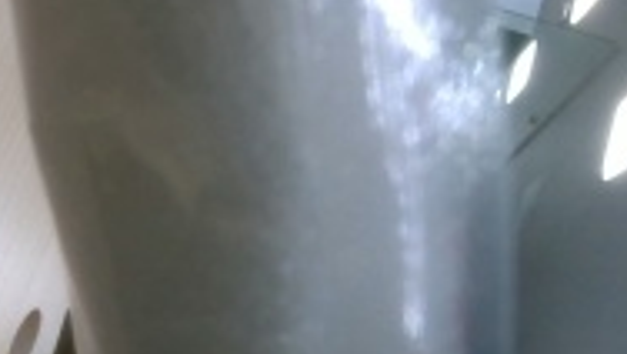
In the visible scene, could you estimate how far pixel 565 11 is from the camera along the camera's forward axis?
2702mm

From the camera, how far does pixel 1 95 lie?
33.9cm

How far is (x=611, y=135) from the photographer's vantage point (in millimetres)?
2649

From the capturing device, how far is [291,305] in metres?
0.061

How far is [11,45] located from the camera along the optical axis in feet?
1.095

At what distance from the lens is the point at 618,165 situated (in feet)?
8.635

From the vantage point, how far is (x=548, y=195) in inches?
105.18

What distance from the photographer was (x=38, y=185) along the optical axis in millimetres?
423
